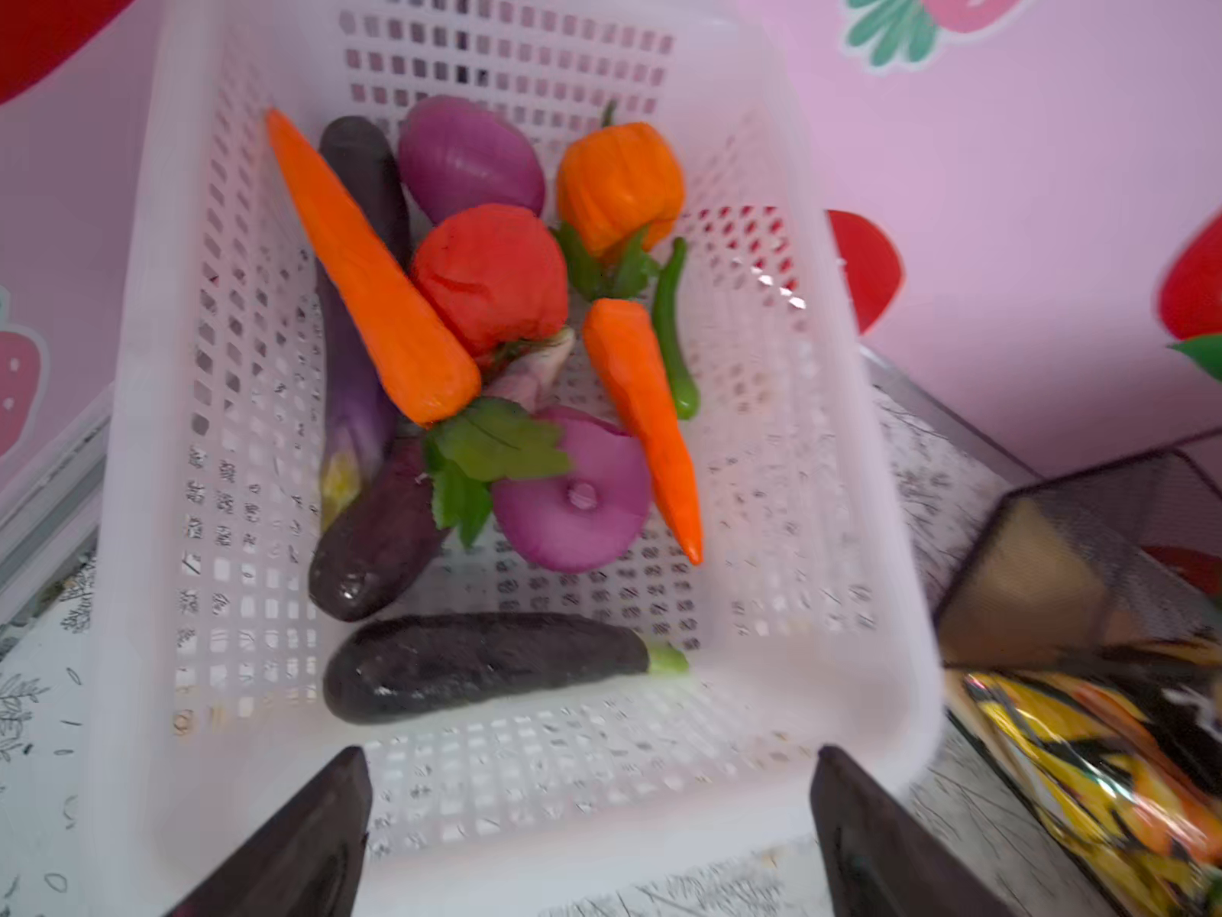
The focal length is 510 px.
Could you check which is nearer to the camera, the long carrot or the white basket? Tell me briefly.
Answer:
The white basket sits closer.
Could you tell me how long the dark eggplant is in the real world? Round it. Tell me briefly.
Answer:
I'd put the dark eggplant at 0.13 m.
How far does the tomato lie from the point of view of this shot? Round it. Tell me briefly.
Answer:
About 0.22 m from the camera.
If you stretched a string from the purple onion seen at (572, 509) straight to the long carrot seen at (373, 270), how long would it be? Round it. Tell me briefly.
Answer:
Estimated: 0.12 m.
